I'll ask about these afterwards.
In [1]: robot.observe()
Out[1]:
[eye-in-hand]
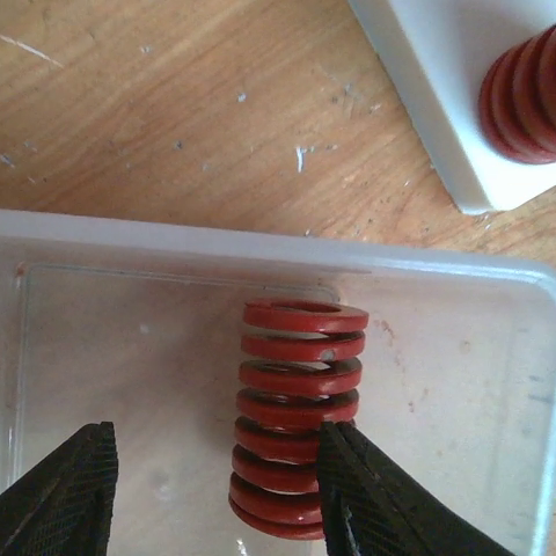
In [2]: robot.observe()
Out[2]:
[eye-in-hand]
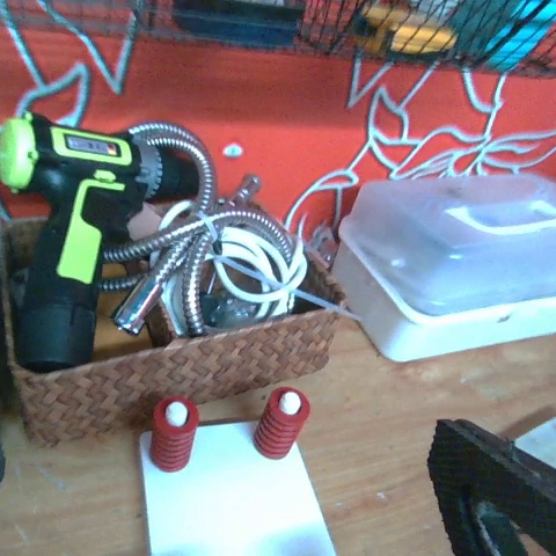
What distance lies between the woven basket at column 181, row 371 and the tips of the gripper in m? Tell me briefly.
About 0.237 m.
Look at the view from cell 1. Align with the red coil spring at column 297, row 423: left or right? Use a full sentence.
It's right for the red coil spring at column 297, row 423.
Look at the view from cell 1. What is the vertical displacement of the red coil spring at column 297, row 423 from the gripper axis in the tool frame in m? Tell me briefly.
Jog 0.004 m up.
